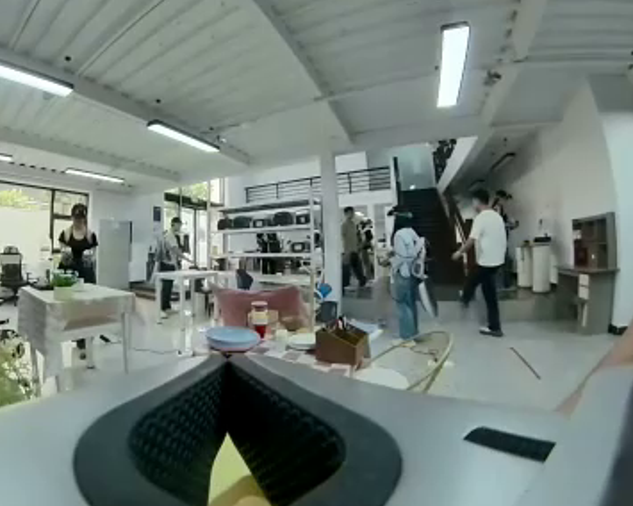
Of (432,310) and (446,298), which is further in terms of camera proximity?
(446,298)

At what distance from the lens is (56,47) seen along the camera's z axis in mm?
1268

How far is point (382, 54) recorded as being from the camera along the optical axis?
8.241 feet

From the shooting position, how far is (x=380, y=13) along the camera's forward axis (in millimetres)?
1924

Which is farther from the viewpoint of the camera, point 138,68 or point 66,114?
point 66,114

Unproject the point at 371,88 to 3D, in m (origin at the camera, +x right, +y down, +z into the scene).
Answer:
(0.765, -1.940, 3.030)

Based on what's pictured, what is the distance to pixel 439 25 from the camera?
2089 mm

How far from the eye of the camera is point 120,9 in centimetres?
124.9

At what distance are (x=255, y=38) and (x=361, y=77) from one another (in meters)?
1.384

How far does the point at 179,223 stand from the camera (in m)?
4.192

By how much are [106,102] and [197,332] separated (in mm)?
3241

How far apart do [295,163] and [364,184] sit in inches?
55.20

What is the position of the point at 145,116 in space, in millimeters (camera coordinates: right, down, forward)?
(-2099, -1790, 2701)

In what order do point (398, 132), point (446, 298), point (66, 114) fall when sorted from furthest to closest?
point (446, 298)
point (398, 132)
point (66, 114)

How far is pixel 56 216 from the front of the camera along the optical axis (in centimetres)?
384.8

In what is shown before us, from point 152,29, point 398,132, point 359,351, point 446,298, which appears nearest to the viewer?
point 359,351

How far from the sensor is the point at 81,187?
4.078 m

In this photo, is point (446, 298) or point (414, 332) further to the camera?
point (446, 298)

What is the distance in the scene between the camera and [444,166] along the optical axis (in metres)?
5.830

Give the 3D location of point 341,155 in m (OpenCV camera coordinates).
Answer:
(0.499, -1.716, 4.781)

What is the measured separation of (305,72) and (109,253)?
16.636 ft

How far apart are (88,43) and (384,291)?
5.393m

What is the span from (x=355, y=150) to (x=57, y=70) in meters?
4.485
